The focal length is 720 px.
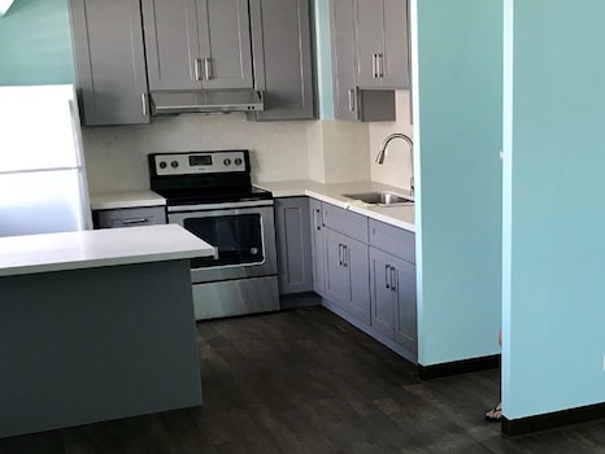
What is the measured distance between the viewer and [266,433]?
3.40m

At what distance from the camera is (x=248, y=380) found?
4.05 meters

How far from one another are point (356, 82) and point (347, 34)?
339mm

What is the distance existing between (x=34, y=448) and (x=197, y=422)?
76 cm

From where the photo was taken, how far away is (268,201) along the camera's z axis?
5.13m

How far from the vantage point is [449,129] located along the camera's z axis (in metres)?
3.78

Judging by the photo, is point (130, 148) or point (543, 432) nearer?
point (543, 432)

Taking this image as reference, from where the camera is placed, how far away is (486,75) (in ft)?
12.5

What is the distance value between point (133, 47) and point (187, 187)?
1.12 m

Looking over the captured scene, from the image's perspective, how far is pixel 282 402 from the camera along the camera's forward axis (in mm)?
3740

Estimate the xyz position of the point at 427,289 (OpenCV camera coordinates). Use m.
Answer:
(0.66, 0.33, 3.87)

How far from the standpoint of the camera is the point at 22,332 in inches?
134

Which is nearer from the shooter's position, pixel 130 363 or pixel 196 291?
pixel 130 363

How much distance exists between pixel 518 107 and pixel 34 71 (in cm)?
320

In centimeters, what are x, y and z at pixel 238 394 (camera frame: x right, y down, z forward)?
(-34, 89, 386)

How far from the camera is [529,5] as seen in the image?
3004 mm

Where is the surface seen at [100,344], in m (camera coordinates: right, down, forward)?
(-0.99, 0.58, 3.53)

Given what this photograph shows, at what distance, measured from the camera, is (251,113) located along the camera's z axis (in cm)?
534

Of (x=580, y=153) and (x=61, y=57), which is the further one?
(x=61, y=57)

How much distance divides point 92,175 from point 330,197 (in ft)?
5.77

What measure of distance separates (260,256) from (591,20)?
2.79 metres
